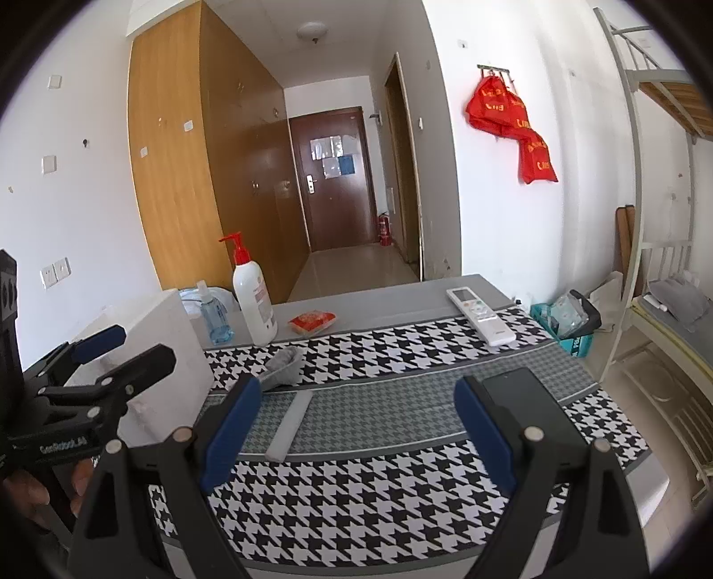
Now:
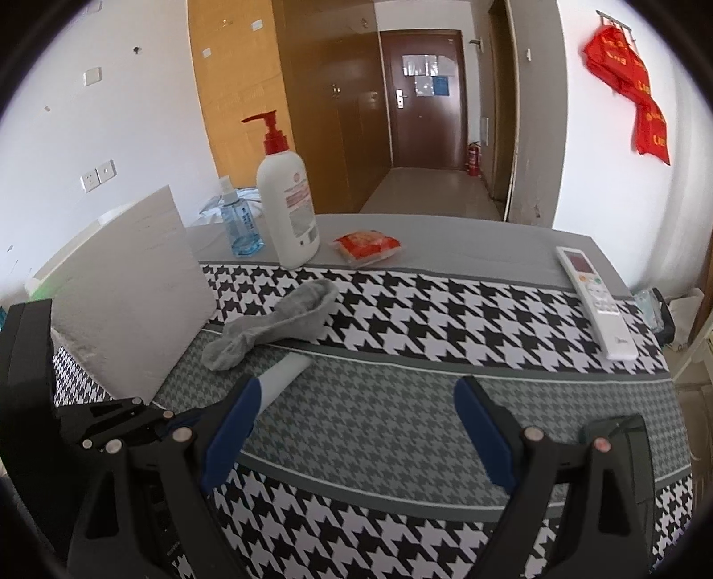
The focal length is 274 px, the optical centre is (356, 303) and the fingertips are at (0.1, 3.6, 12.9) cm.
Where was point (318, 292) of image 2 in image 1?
[289, 354]
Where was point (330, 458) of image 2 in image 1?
[327, 440]
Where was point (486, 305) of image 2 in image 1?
[399, 340]
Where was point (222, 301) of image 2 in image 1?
[217, 375]
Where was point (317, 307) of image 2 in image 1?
[292, 361]
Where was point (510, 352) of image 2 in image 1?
[420, 361]
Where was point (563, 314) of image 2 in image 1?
[455, 331]
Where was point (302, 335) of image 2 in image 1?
[287, 380]
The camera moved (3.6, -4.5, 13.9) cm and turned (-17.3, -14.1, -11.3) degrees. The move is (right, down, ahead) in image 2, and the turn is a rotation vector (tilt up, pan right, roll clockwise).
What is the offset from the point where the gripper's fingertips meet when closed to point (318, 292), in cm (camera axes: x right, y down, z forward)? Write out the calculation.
In image 1: (289, 354)
Lens distortion: too large to triangulate
Depth by eye ≈ 26.1 cm
Right of the camera = (x - centre x) · depth / focal length = (318 - 356) · 26.1 / 274 = -3.6 cm
Down from the camera = (y - centre y) · depth / focal length = (292 - 303) · 26.1 / 274 = -1.0 cm
Offset = (right, down, depth) - fingertips = (-3.6, -1.0, 26.1) - (0.1, 3.6, 12.9) = (-3.7, -4.6, 13.2) cm
Between the fingers? no
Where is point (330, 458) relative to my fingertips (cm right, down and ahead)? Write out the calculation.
In image 1: (327, 440)
Lens distortion: large, but it has little effect on this depth
With the camera's turn undone = (327, 440) rotated by (17.3, 14.1, 11.3) degrees = (378, 346)
Parallax in y = 346 - 458 = -112 px
Pixels from centre = 346 - 303 = 43 px
Depth = (focal length · move down - pixels from centre · move ahead) / parallax = (274 · (-4.5) - 43 · 13.9) / (-112) = (-1233 - 597.7) / (-112) = -1830.7 / (-112) = 16.3 cm
Right of the camera ≈ -1.8 cm
Down from the camera ≈ 10.5 cm
Offset = (right, down, depth) - fingertips = (-1.8, 10.5, 16.3) - (0.1, 3.6, 12.9) = (-1.9, 6.9, 3.4) cm
Between the fingers? no
